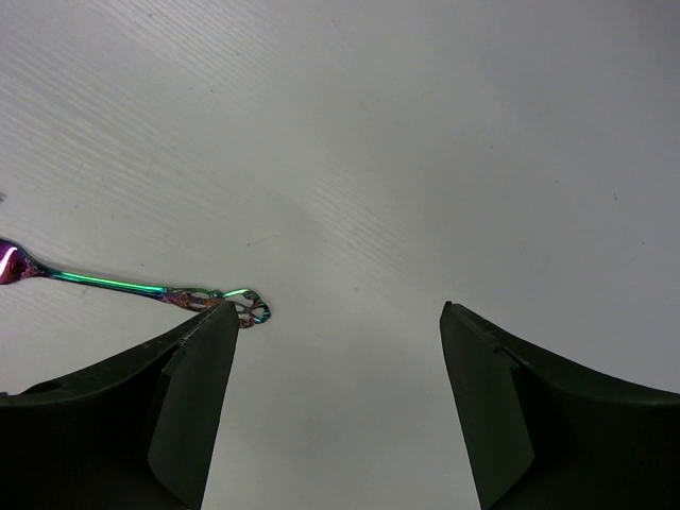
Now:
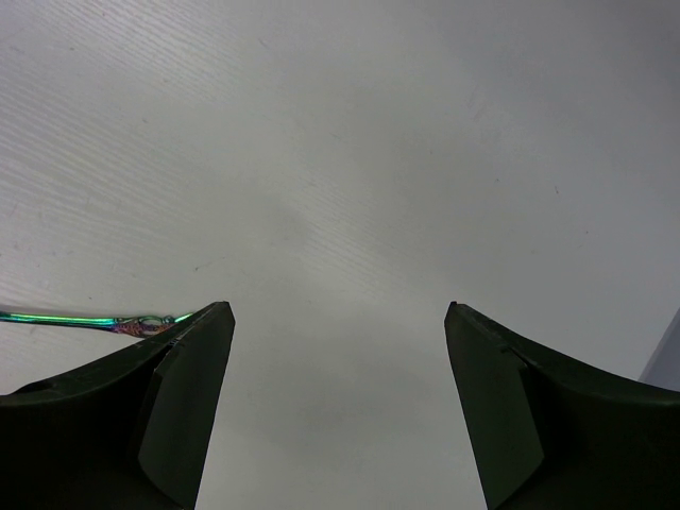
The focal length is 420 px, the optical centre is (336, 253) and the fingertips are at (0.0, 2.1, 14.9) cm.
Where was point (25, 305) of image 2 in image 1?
[79, 266]
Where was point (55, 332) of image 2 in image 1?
[106, 295]
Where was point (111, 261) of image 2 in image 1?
[166, 230]
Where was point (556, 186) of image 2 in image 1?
[615, 193]
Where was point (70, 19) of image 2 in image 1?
out of view
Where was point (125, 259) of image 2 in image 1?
[181, 229]
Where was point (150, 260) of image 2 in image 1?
[204, 232]
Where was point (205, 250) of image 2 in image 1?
[258, 227]
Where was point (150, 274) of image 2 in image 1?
[202, 246]
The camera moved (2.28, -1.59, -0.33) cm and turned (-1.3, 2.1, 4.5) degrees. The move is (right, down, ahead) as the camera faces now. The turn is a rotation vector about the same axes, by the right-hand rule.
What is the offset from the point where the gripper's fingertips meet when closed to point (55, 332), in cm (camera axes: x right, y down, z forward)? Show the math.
Same point in image 1: (106, 295)
Lens distortion: small
Without the rotation = (106, 295) rotated by (1.3, -2.1, -4.5) degrees = (90, 305)
Shift in x = 90 - 55 = 35 px
Pixels from centre = 90 - 336 = -246 px
Depth = (focal length * move right - pixels from centre * move ahead) / shift = (420 * 2.28 - (-246) * (-0.33)) / 35 = (957.6 - 81.18) / 35 = 876.42 / 35 = 25.0 cm
Right of the camera ~ -16.9 cm
Down from the camera ~ 4.8 cm
Offset = (right, down, depth) - fingertips = (-16.9, 4.8, 25.0) - (0.0, 2.1, 14.9) = (-16.9, 2.7, 10.1) cm
If I closed now, would that point be between the fingertips? no
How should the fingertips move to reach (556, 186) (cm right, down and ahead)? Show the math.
Same point in image 1: (615, 193)
Lens distortion: small
Without the rotation = (615, 193) rotated by (1.3, -2.1, -4.5) degrees = (589, 164)
Shift in x = 589 - 556 = 33 px
Pixels from centre = 589 - 336 = 253 px
Depth = (focal length * move right - pixels from centre * move ahead) / shift = (420 * 2.28 - 253 * (-0.33)) / 33 = (957.6 - (-83.49)) / 33 = 1041.09 / 33 = 31.5 cm
Right of the camera ~ 16.7 cm
Down from the camera ~ -5.1 cm
Offset = (right, down, depth) - fingertips = (16.7, -5.1, 31.5) - (0.0, 2.1, 14.9) = (16.7, -7.2, 16.6) cm
If I closed now, would that point be between the fingertips? no
